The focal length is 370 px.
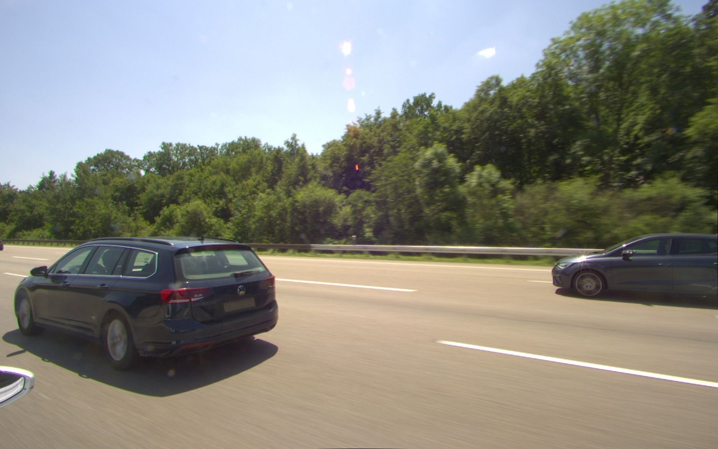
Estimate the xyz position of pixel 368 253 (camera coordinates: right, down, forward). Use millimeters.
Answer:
(580, 1297, 22587)

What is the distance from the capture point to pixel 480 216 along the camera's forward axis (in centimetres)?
2420

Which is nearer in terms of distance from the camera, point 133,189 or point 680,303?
point 680,303

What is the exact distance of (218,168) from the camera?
66.3 metres

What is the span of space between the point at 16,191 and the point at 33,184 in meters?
7.96

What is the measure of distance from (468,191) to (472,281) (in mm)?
14120

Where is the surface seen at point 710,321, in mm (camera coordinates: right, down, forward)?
(5944, 1478, 6222)

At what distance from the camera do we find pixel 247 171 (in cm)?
6122

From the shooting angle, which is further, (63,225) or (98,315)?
(63,225)

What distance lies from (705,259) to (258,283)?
1010 cm

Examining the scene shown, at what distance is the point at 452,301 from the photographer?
26.9 ft

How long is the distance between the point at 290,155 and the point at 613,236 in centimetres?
5007

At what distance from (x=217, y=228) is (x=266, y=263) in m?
41.1

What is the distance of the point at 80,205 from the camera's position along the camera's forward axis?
5376 cm

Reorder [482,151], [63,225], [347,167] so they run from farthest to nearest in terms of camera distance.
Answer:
1. [63,225]
2. [347,167]
3. [482,151]

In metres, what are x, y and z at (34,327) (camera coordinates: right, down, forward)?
(-5.28, 1.50, 5.96)

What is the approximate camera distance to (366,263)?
18.6 metres

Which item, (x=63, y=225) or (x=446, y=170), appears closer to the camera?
(x=446, y=170)

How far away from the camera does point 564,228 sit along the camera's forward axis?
68.8 feet

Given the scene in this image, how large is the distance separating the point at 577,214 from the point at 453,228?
25.1 feet

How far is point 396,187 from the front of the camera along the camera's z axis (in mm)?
27641

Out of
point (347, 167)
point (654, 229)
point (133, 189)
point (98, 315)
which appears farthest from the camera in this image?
point (133, 189)

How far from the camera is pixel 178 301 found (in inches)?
137
